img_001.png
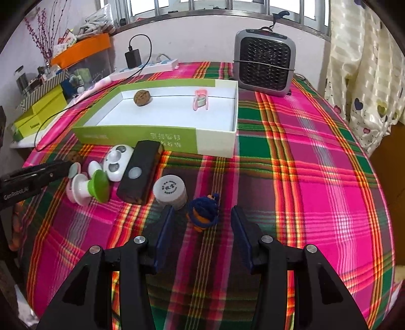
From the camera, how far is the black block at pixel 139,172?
0.131 meters
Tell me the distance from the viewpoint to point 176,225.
0.123 meters
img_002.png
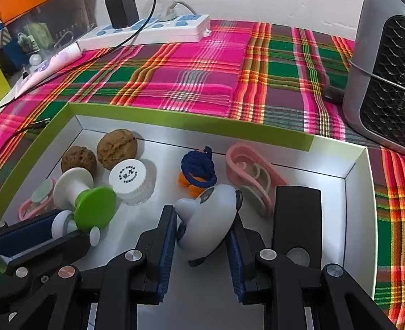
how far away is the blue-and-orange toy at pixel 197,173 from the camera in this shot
0.136 meters
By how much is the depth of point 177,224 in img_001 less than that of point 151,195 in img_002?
0.024 meters
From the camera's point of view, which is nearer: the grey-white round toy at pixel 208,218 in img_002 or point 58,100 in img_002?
the grey-white round toy at pixel 208,218 in img_002
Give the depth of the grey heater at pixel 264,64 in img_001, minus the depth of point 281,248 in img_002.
0.115 meters
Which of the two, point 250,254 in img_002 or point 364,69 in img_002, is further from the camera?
point 364,69 in img_002
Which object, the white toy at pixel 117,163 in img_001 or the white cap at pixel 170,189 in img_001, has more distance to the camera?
the white toy
